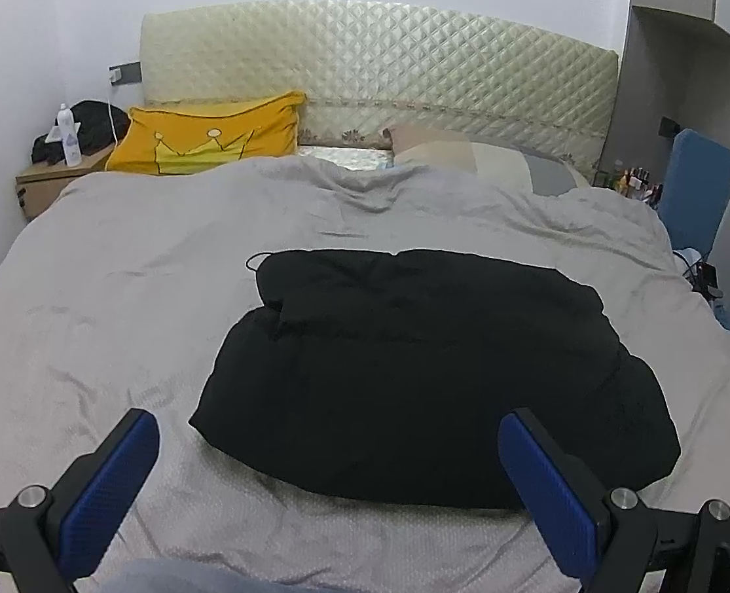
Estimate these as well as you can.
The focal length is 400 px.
the quilted headboard at pixel (378, 73) vs the black garment at pixel (431, 375), which is further away the quilted headboard
What distance is the grey bed at pixel (69, 322) from the camera at? Roughly is fine. I'd say 526 millimeters.
Where along the depth axis is the spot at (444, 59), counting from the camera? Roughly is fine. Maybe 1127 millimeters.
Tell me which of the spot at (466, 558) and the nightstand at pixel (50, 182) is more distant from the lens. The nightstand at pixel (50, 182) is deeper.
For this image, determine the depth of the spot at (367, 207). Roughly is fine. Roughly 862 millimeters.
How far does the yellow pillow at pixel (207, 139) lie from the point of view of this shot? Roughly is fine. 1062 millimeters or so.
Tell me if the spot at (579, 21) is farther away than the spot at (84, 370). Write 1 for yes and 0 for no. 1
